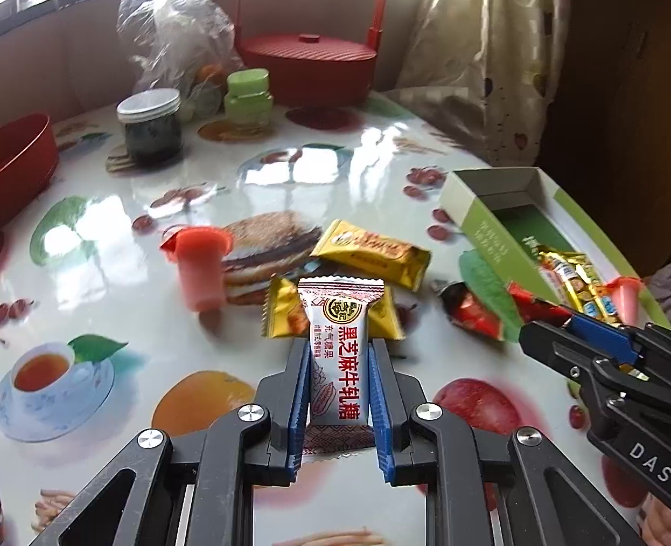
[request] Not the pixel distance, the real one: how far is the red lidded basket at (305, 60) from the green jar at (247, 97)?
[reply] 10.5 cm.
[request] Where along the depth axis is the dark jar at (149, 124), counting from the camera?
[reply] 27.1 cm.
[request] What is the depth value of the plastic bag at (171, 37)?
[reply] 28.7 cm.
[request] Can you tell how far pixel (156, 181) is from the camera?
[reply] 27.4 cm.
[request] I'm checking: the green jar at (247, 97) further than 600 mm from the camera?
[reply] No.
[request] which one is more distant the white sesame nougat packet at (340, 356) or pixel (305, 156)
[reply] Pixel (305, 156).
